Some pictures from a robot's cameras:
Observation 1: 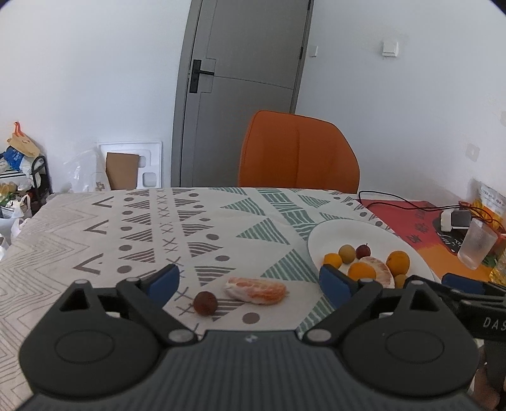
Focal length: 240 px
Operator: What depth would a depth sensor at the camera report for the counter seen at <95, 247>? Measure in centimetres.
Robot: 26.3
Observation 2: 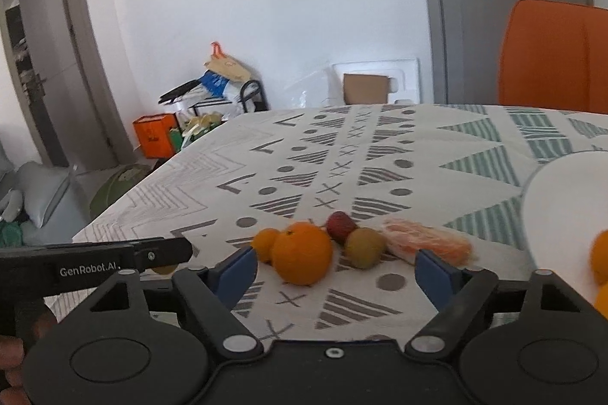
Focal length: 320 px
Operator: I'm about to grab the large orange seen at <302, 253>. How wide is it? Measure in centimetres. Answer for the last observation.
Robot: 4.1
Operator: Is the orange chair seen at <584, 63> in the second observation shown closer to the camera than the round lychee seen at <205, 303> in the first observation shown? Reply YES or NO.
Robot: NO
